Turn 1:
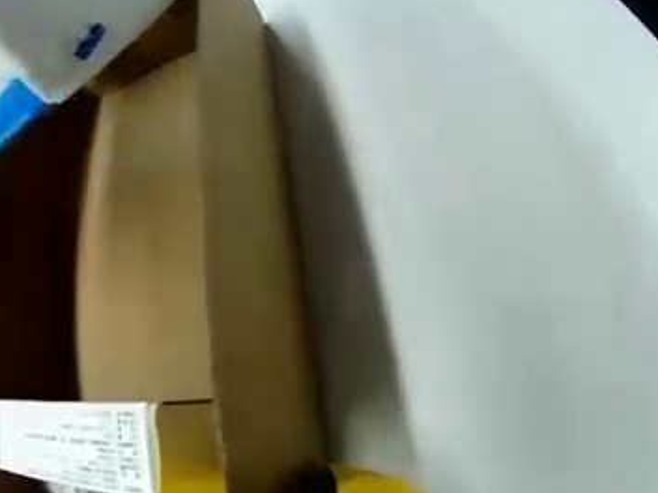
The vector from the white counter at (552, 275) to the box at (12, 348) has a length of 25.6 centimetres.
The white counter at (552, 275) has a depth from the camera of 14.4 centimetres.
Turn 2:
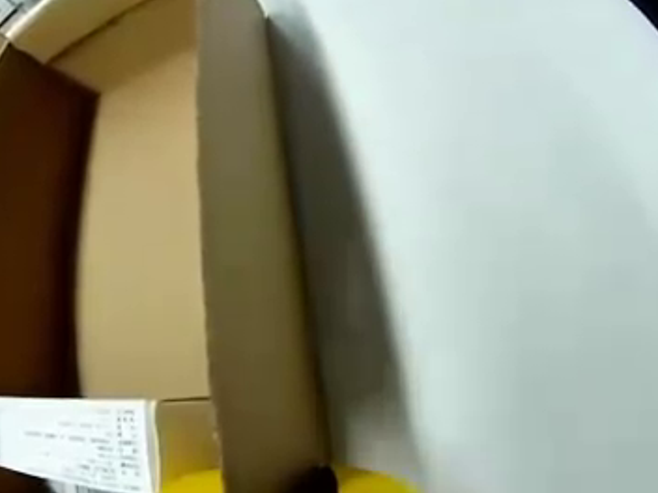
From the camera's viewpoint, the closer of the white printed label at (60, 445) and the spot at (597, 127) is the white printed label at (60, 445).
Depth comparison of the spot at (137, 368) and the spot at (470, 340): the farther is the spot at (137, 368).
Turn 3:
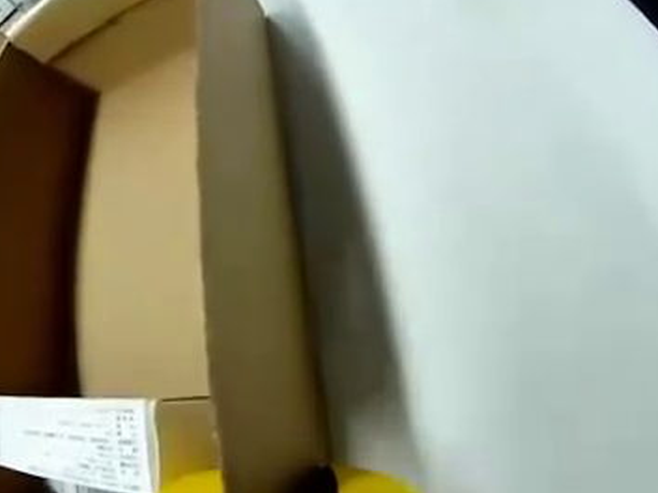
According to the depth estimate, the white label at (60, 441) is 9.3 centimetres from the camera.
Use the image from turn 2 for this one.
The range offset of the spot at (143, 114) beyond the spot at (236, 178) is 11.7 centimetres.
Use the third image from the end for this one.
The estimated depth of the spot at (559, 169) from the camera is 15.8 centimetres.
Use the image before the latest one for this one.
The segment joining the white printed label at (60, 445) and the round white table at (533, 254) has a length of 18.9 centimetres.
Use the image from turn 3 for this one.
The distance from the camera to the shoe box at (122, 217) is 19.8 centimetres.
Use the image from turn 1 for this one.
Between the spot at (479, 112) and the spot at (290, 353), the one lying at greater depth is the spot at (479, 112).
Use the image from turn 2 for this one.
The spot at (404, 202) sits 16.7 centimetres from the camera.
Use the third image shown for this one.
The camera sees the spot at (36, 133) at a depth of 19.6 centimetres.
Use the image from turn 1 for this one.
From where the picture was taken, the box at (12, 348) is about 14.8 centimetres away.
